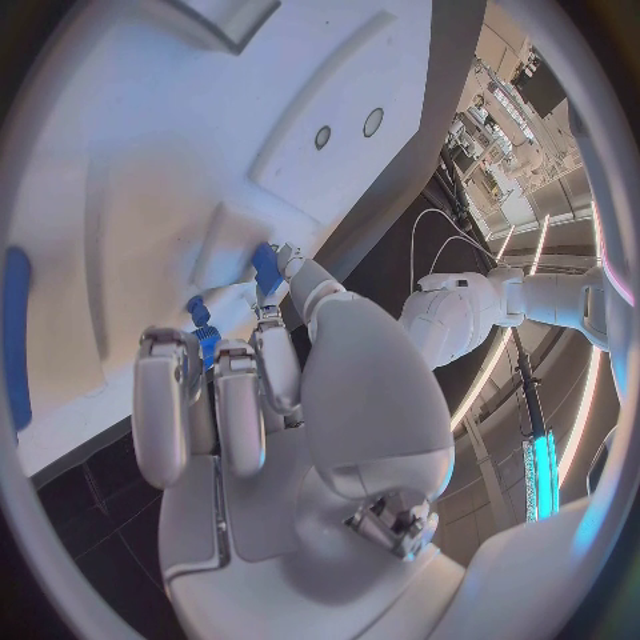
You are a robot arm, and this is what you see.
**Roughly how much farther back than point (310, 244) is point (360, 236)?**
15.3 cm

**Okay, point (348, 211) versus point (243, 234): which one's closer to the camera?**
point (243, 234)

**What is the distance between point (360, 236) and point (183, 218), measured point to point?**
34.0 cm

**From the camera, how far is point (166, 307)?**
9.8 cm

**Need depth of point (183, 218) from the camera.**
7.0 cm

